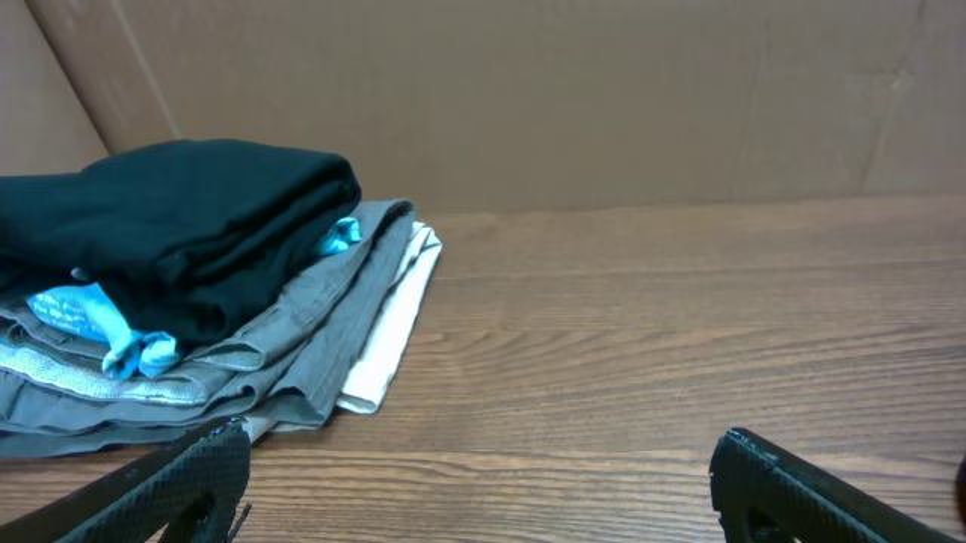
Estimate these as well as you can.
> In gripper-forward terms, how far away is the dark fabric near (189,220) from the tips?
229 millimeters
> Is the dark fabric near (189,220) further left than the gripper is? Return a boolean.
true
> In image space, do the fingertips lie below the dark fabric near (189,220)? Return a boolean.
true
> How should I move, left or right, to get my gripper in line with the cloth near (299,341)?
left
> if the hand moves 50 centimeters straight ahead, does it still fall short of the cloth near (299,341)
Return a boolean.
false
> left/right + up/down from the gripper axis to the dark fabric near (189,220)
left 193 millimeters / down 37 millimeters
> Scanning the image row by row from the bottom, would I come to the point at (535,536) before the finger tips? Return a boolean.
true
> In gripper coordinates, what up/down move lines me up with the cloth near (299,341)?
down 110 millimeters
